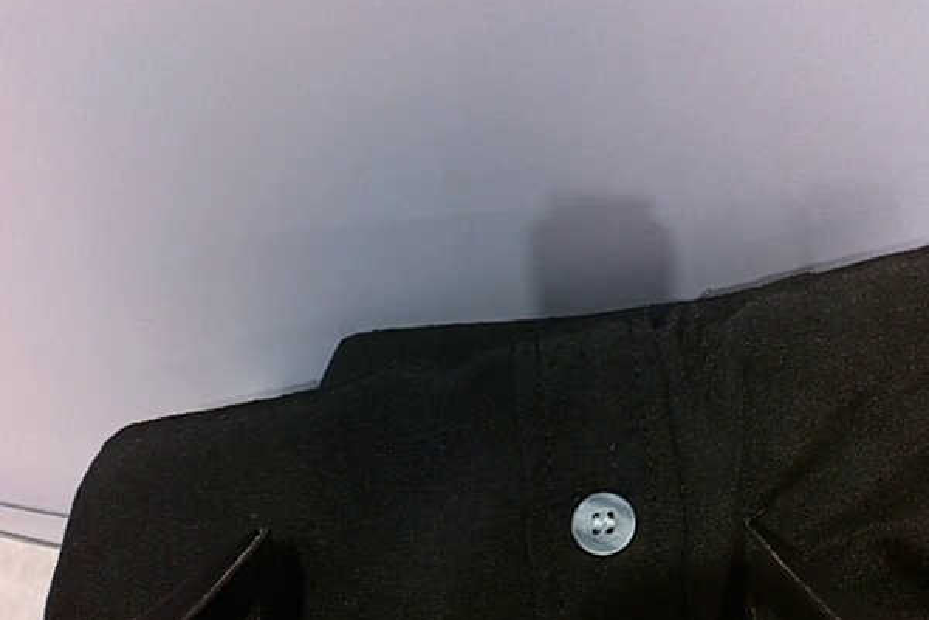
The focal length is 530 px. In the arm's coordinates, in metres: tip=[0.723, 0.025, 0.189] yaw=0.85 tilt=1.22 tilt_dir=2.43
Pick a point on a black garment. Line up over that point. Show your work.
Black garment: pixel (387, 465)
Where the gripper would land: (504, 565)
Offset right in the picture ≈ -0.023 m
Offset up in the picture ≈ 0.020 m
Picture right, in the arm's axes = (cos(yaw), sin(yaw)) = (cos(0.85), sin(0.85)) = (0.660, 0.751)
Picture up, in the arm's axes = (-sin(yaw), cos(yaw)) = (-0.751, 0.660)
Move = offset right * picture right + offset up * picture up = -0.023 * (0.660, 0.751) + 0.020 * (-0.751, 0.660) = (-0.030, -0.004) m
Goal = tip + move = (0.723, 0.025) + (-0.030, -0.004) = (0.693, 0.021) m
Length of the move = sqrt((-0.030)^2 + (-0.004)^2) = 0.030 m
Lined up before the move (within 0.02 m)? 0.030 >= 0.02, so no
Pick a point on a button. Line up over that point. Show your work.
Button: pixel (603, 524)
Where the gripper would land: (504, 565)
Offset right in the picture ≈ 0.019 m
Offset up in the picture ≈ 0.004 m
Picture right, in the arm's axes = (cos(yaw), sin(yaw)) = (cos(0.85), sin(0.85)) = (0.660, 0.751)
Picture up, in the arm's axes = (-sin(yaw), cos(yaw)) = (-0.751, 0.660)
Move = offset right * picture right + offset up * picture up = 0.019 * (0.660, 0.751) + 0.004 * (-0.751, 0.660) = (0.010, 0.017) m
Goal = tip + move = (0.723, 0.025) + (0.010, 0.017) = (0.733, 0.042) m
Length of the move = sqrt(0.010^2 + 0.017^2) = 0.01972 m
Lined up before the move (within 0.02 m)? 0.01972 < 0.02, so yes
